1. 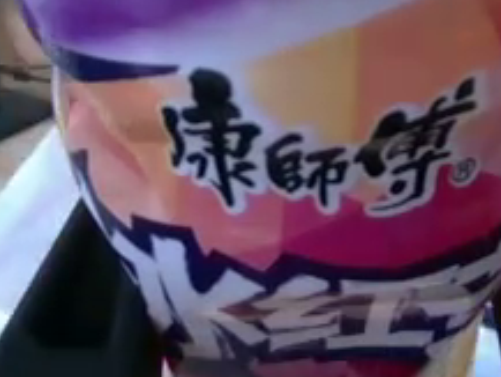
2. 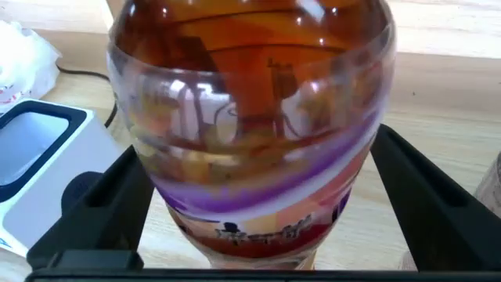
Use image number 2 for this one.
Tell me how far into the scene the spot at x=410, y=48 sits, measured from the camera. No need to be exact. Somewhere near 364 mm.
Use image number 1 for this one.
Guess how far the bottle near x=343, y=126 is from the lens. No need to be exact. 60 mm or so.
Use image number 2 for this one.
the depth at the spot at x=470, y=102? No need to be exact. Roughly 288 mm from the viewpoint.
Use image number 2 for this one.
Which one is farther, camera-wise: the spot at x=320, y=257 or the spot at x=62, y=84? The spot at x=62, y=84 is further.
